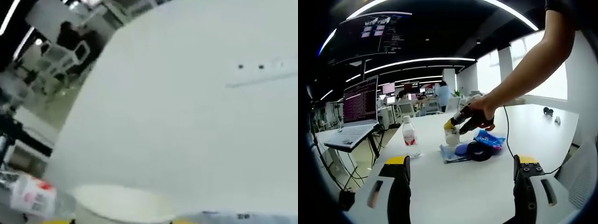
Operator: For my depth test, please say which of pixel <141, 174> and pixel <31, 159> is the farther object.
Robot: Comparing pixel <141, 174> with pixel <31, 159>, the object at greater depth is pixel <31, 159>.
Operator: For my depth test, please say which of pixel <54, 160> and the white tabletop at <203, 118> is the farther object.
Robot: Comparing pixel <54, 160> with the white tabletop at <203, 118>, the object at greater depth is pixel <54, 160>.
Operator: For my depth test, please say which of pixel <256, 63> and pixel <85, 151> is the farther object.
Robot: Comparing pixel <256, 63> with pixel <85, 151>, the object at greater depth is pixel <85, 151>.
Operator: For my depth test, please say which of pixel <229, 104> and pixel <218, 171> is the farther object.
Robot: Comparing pixel <229, 104> with pixel <218, 171>, the object at greater depth is pixel <229, 104>.
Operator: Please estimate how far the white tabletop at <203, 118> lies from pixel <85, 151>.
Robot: The white tabletop at <203, 118> and pixel <85, 151> sit about 9.6 inches from each other.
